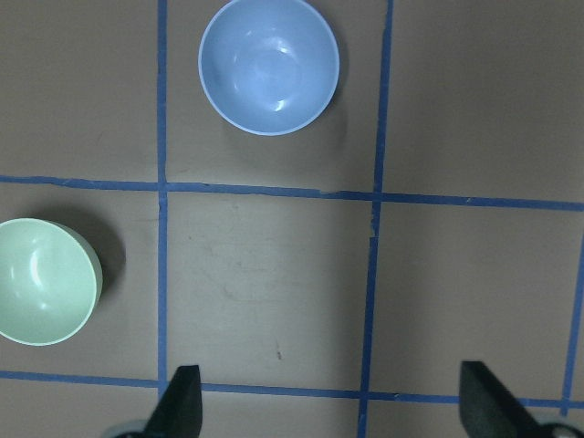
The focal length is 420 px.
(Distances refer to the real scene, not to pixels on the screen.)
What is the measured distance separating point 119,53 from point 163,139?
10.2 cm

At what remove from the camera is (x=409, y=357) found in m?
0.500

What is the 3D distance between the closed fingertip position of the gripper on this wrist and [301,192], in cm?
32.9

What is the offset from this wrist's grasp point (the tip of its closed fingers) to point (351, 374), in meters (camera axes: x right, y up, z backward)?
(0.056, -0.126, -0.344)

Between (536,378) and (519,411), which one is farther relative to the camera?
(536,378)

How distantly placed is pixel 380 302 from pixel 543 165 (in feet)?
0.775

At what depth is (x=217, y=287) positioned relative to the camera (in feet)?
1.616

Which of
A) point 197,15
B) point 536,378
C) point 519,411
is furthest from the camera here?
point 536,378

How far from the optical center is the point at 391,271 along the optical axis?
1.598ft

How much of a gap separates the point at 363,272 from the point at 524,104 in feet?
0.834

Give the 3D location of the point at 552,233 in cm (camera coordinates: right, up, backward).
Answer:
(29.2, -1.4, -47.8)

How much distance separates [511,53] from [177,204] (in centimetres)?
40.1

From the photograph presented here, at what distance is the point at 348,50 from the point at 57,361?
49.5 cm

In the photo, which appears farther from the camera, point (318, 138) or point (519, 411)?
point (318, 138)

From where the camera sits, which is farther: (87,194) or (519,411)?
(87,194)

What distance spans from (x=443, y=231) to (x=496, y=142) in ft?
0.369

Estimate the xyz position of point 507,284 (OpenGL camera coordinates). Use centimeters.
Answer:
(24.6, -7.3, -48.7)

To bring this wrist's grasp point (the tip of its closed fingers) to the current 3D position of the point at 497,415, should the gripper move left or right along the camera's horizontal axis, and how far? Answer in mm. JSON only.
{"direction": "right", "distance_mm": 44}

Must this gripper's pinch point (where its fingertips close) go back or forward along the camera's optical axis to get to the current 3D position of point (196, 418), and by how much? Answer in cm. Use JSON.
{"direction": "back", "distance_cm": 2.0}

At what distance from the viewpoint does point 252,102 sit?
453mm

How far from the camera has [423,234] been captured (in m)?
0.481

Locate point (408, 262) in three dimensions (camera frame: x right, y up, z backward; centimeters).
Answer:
(13.1, -4.8, -48.5)

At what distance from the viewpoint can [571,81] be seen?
0.456 m

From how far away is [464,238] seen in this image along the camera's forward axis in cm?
48.1

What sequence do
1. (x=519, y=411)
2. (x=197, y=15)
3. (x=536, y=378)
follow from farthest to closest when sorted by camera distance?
(x=536, y=378)
(x=197, y=15)
(x=519, y=411)

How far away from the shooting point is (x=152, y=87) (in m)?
0.464

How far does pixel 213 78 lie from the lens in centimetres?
42.1
